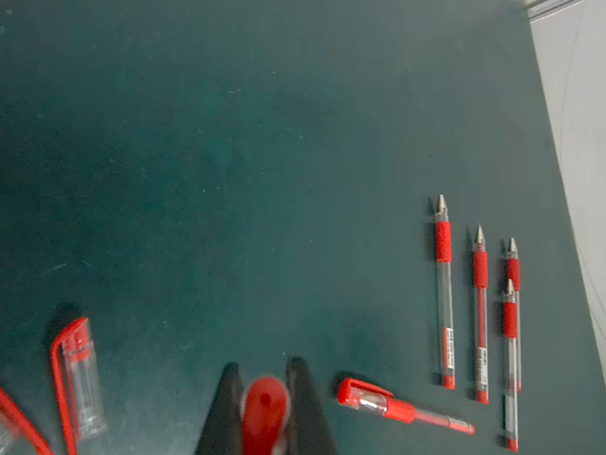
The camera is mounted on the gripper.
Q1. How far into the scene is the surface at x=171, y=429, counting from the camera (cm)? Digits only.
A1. 16.1

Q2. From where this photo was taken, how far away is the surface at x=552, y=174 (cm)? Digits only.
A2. 59.3

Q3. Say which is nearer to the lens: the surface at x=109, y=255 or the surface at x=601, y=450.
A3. surface at x=109, y=255

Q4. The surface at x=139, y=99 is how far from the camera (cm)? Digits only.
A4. 15.9

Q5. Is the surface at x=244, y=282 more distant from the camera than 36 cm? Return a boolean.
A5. False

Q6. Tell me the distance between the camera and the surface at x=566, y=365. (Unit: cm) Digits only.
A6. 50.9

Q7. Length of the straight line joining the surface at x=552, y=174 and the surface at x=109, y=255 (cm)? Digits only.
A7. 62.2

